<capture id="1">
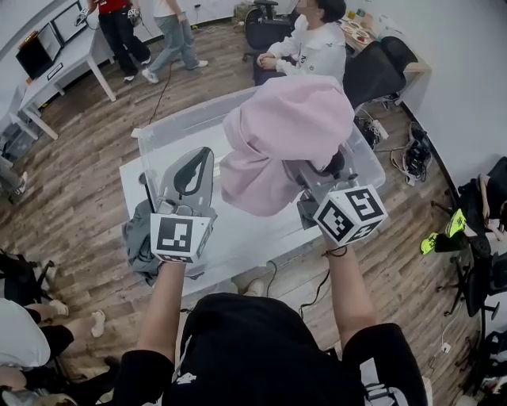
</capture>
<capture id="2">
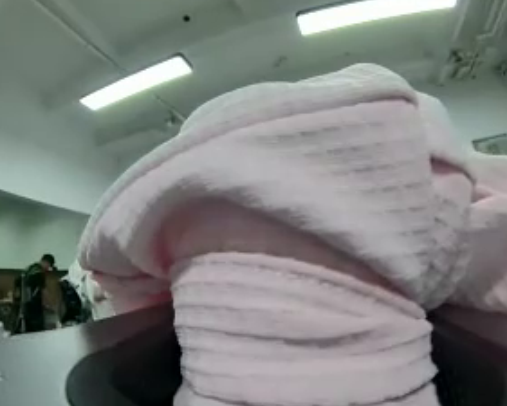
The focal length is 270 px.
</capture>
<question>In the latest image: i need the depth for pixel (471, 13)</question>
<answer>Depth: 1.70 meters.</answer>
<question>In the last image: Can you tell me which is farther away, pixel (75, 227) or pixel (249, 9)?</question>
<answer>Pixel (75, 227).</answer>
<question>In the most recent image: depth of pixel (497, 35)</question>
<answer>Close to 1.74 meters.</answer>
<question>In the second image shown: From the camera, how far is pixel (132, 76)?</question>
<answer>2.09 meters.</answer>
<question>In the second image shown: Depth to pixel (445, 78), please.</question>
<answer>Roughly 2.38 meters from the viewpoint.</answer>
